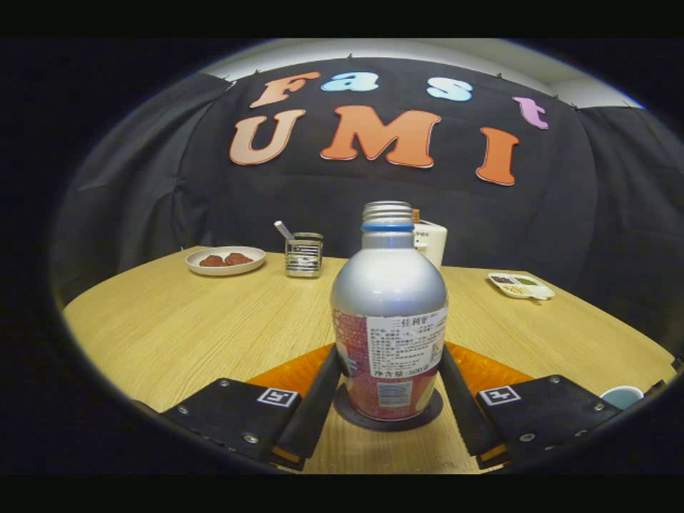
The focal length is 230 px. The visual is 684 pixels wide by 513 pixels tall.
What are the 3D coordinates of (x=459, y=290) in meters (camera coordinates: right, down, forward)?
(0.238, 0.079, 0.426)

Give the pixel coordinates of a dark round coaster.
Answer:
[387,420]

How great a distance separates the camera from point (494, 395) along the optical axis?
5.7cm

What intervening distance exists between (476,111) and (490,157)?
0.227 m

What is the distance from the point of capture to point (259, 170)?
0.773 meters

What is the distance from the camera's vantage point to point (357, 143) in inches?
27.47

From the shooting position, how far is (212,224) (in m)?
0.858

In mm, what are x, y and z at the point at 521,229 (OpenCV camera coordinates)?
(634, -121, 650)

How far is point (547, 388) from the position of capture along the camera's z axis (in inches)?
1.88

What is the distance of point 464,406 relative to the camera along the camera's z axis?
0.064 m

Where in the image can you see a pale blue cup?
(623, 396)

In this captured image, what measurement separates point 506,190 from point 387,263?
2.632 ft

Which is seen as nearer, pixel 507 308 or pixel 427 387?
pixel 427 387

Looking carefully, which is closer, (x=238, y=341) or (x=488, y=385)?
(x=488, y=385)

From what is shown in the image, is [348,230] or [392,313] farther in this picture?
[348,230]

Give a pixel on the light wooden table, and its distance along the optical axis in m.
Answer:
(192, 328), 0.242 m

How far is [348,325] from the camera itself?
10.8 centimetres

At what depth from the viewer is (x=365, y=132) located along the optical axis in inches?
26.92

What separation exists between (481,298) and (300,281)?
1.156 feet

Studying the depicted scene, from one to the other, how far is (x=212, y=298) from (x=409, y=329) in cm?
34.4
